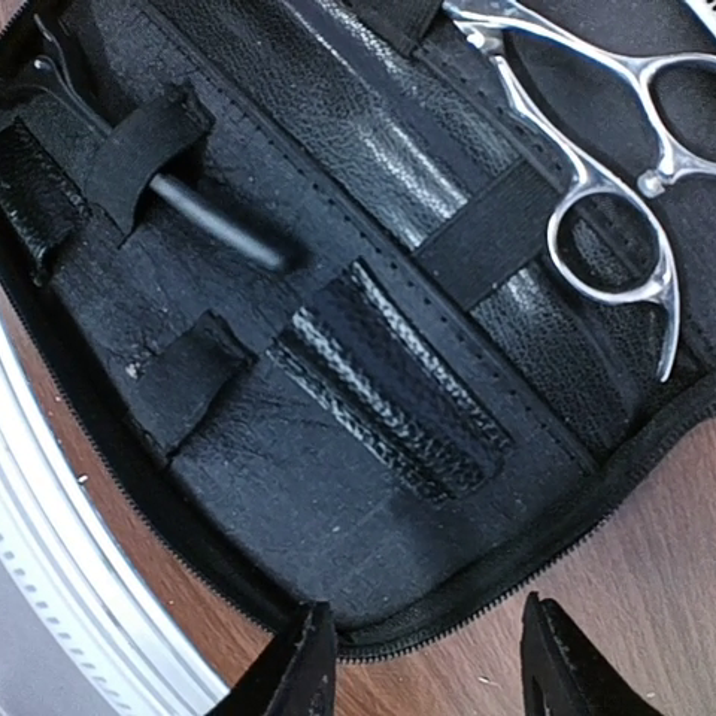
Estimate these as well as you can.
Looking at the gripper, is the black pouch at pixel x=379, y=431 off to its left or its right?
Left.

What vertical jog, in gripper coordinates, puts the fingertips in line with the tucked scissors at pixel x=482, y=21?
Up 11.4 centimeters.

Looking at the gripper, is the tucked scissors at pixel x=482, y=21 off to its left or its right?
Right.

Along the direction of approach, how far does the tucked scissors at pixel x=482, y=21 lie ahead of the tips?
Approx. 4.3 centimeters.

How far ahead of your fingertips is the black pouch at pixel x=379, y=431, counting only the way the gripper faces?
Approx. 3.8 centimeters.

